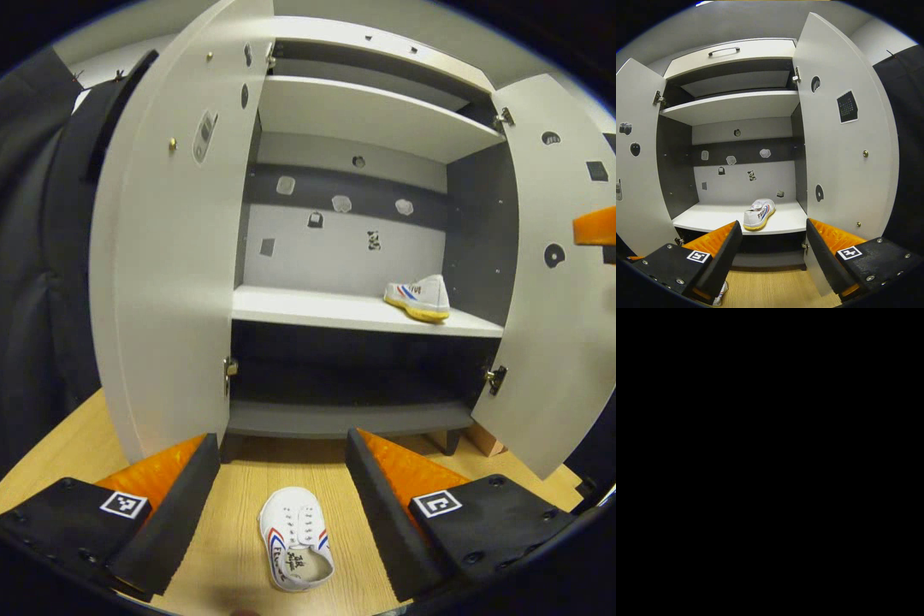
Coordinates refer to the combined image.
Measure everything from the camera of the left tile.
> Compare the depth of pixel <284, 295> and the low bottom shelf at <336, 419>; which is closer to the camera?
the low bottom shelf at <336, 419>
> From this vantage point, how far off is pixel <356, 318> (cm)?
38.4 cm
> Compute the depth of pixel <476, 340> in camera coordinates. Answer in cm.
48.0 cm
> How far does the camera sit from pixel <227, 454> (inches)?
15.3 in
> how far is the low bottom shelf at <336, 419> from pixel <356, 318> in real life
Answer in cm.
19.0 cm
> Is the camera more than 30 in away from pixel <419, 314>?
no
